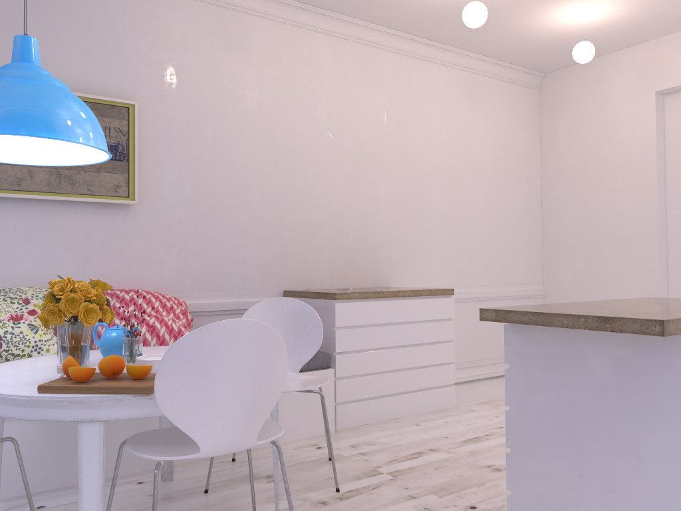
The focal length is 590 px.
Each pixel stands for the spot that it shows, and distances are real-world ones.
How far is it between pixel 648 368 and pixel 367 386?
2.21 meters

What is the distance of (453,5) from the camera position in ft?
14.3

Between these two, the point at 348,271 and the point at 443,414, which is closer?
the point at 443,414

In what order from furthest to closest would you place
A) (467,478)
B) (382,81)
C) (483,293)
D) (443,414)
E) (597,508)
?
(483,293) > (382,81) > (443,414) > (467,478) > (597,508)

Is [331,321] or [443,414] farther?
[443,414]

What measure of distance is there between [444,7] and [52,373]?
3.70 meters

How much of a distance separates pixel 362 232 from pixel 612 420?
297 cm

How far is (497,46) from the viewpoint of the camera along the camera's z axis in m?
5.17

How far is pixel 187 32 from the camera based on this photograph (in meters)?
3.87

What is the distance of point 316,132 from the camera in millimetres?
4428

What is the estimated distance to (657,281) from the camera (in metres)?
5.00

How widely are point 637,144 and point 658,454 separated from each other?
4100mm

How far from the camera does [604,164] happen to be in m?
5.40

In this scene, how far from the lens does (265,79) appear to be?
420 centimetres

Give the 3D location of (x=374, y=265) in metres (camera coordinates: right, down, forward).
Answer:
(0.27, 0.08, 4.71)

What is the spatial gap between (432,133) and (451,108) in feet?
1.15

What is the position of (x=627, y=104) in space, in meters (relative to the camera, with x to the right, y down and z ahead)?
(2.54, -1.34, 5.22)

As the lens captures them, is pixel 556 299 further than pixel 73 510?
Yes

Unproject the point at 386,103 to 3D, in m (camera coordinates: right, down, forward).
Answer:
(0.38, -1.24, 4.83)

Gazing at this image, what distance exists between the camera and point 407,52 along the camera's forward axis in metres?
4.96

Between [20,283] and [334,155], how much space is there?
232 cm

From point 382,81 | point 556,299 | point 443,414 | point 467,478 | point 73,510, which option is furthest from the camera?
point 556,299

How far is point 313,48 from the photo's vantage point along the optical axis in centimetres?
443
